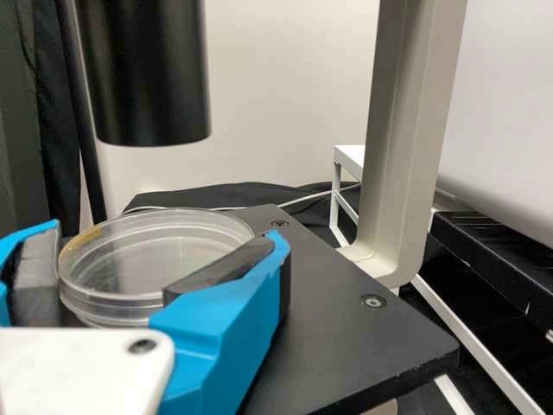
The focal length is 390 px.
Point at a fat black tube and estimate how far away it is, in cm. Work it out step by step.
Pixel: (146, 78)
Edge pixels: (87, 75), (206, 67)
Apparent size = √((206 − 87)² + (75 − 67)²) = 119 px
Actual size ≈ 4.3 cm
Depth = focal length × actual size ÷ apparent size = 390 × 4.3 ÷ 119 = 14.1 cm
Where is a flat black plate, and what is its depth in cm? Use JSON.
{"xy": [346, 338], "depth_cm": 16.8}
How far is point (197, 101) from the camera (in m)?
0.150
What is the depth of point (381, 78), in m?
0.197
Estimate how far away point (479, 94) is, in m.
0.296
